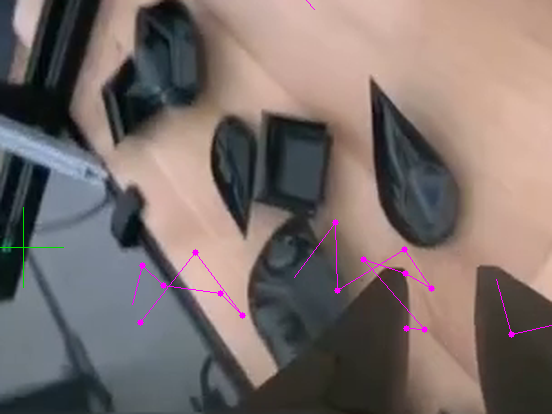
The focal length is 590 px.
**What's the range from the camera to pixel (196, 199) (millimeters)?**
The distance between the lens and pixel (196, 199) is 499 mm.

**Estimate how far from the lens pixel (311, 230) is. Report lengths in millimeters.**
In camera coordinates, pixel (311, 230) has a depth of 375 mm.

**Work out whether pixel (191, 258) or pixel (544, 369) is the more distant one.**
Between pixel (544, 369) and pixel (191, 258), the one that lies farther from the camera is pixel (191, 258).

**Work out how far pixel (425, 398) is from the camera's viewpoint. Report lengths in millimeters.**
Looking through the camera, pixel (425, 398) is about 333 mm away.

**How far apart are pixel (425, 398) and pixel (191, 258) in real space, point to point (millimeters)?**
Measured point to point, pixel (425, 398) and pixel (191, 258) are 242 mm apart.

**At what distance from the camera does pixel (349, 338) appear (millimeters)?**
Pixel (349, 338) is at a depth of 74 mm.

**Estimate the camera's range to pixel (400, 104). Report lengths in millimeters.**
Pixel (400, 104) is at a depth of 338 mm.

